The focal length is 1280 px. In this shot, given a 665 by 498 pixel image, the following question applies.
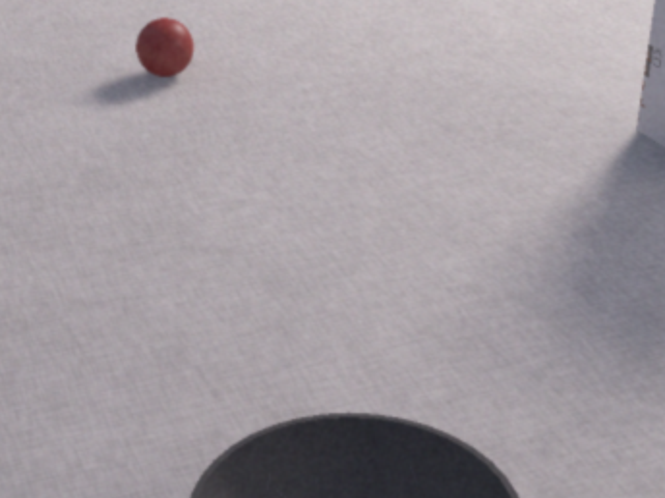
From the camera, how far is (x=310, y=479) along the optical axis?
523 millimetres

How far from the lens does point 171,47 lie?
91.2 cm

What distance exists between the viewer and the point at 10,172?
80.0 centimetres

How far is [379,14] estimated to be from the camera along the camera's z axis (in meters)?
1.056

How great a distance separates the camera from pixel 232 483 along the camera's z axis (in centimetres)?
50.4

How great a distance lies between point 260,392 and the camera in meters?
0.597

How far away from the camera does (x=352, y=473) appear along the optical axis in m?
0.526

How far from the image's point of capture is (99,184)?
30.96 inches
